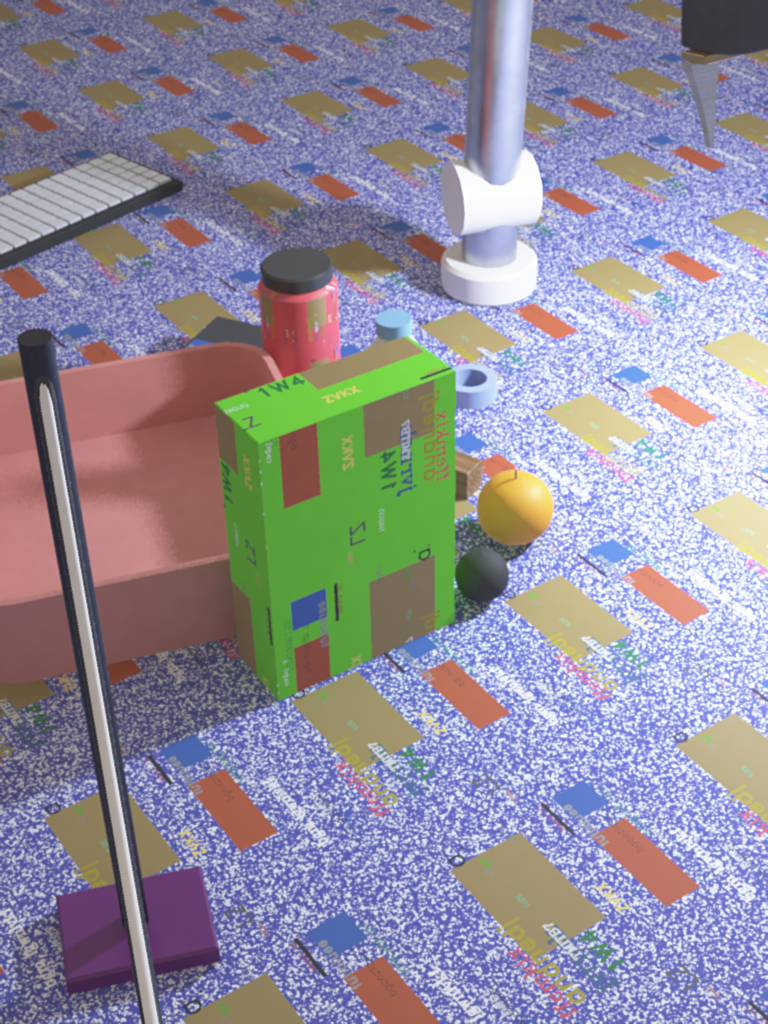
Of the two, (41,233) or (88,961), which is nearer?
(88,961)

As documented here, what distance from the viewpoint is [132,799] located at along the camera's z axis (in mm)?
1105

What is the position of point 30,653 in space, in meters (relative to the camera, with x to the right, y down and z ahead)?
(-0.262, 0.105, 1.189)

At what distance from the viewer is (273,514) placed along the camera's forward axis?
42.70 inches

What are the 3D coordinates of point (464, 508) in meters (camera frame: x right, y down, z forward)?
(0.069, -0.003, 1.370)

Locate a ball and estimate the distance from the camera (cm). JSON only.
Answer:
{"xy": [482, 575], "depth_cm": 124.0}

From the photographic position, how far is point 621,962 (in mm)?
987

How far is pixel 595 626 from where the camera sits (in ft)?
4.07

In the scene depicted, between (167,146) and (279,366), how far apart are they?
2.176ft

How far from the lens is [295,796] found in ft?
3.62

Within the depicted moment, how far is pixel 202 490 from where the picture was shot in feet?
4.57

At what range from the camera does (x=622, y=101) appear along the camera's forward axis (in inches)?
81.88

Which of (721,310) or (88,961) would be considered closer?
(88,961)

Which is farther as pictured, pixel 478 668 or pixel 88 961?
pixel 478 668

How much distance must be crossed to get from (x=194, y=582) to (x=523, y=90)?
0.63 metres

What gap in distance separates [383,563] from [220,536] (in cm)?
21.8

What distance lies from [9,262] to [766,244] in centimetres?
82.3

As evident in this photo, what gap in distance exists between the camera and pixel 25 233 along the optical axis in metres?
1.77
